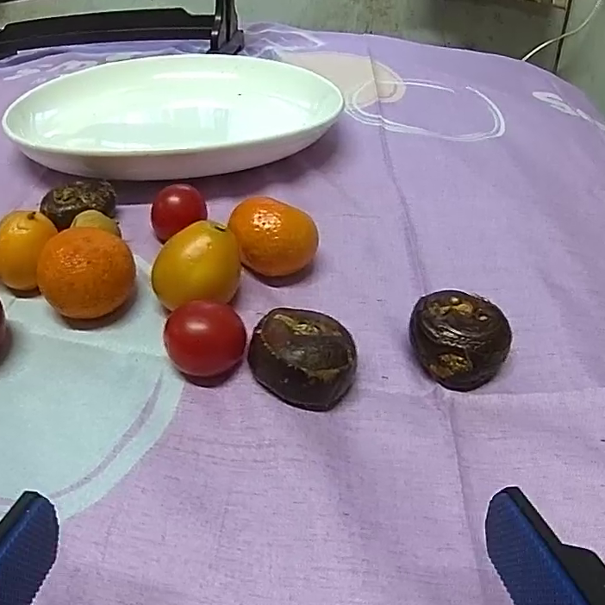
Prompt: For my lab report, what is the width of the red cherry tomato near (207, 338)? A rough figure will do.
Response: About 30 mm.

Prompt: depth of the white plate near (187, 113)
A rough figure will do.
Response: About 401 mm.

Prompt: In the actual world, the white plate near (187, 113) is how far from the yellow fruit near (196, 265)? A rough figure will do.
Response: About 252 mm.

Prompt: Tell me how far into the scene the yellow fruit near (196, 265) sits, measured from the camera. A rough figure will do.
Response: About 209 mm.

